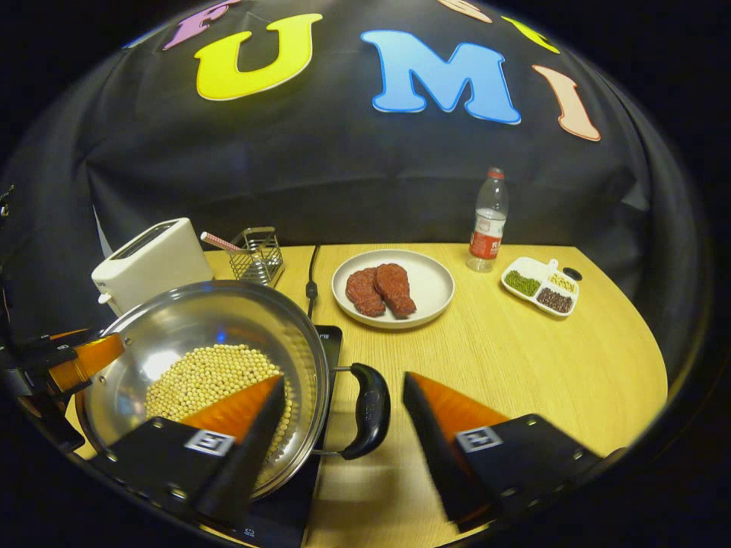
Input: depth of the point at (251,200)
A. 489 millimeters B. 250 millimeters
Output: A
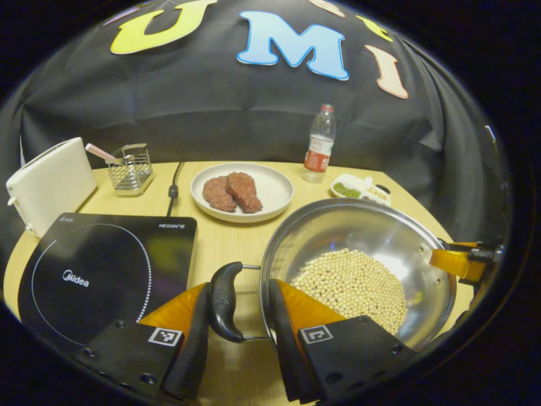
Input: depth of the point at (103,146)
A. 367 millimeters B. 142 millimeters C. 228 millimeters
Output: A
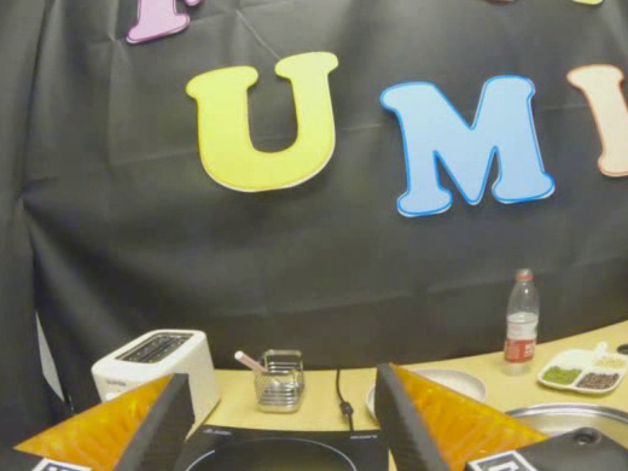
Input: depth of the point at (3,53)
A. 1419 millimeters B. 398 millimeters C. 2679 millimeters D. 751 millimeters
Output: D
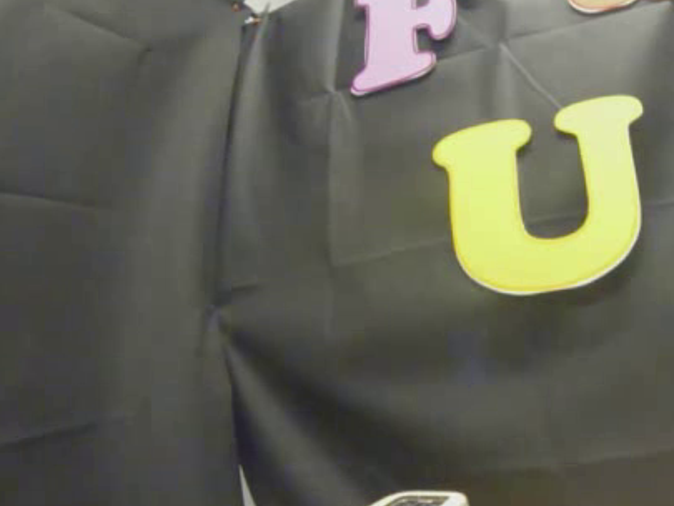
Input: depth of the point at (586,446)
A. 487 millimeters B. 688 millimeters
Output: B
